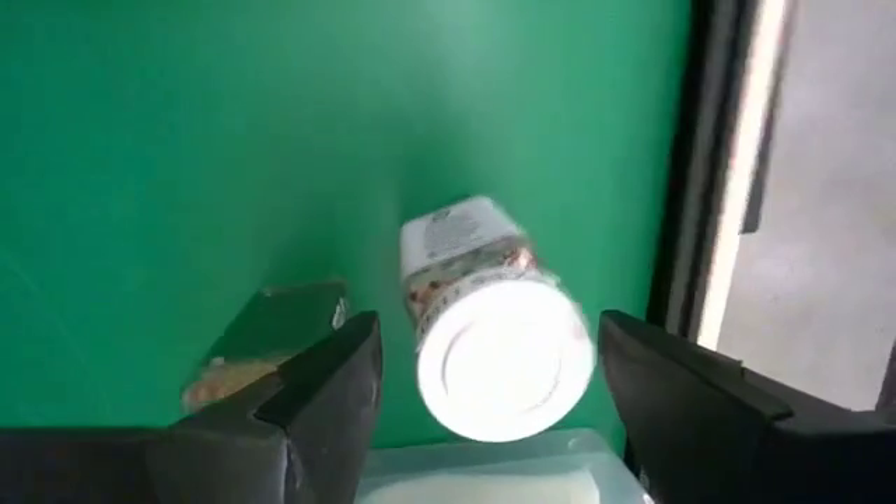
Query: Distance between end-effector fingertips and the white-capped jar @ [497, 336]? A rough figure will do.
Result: 4 mm.
